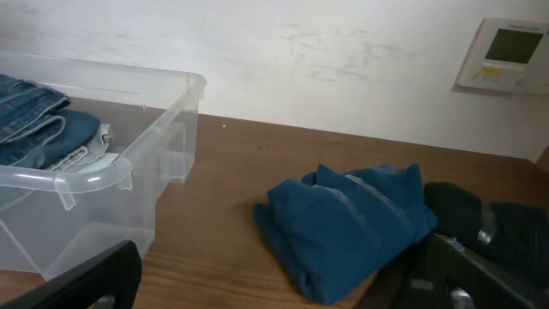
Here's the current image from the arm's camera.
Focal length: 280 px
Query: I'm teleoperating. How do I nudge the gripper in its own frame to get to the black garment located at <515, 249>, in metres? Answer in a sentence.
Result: The TCP reaches the black garment located at <515, 249> after a tool-frame translation of 0.283 m to the right, 0.164 m down and 0.177 m forward.
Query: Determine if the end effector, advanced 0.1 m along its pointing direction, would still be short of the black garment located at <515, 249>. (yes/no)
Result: yes
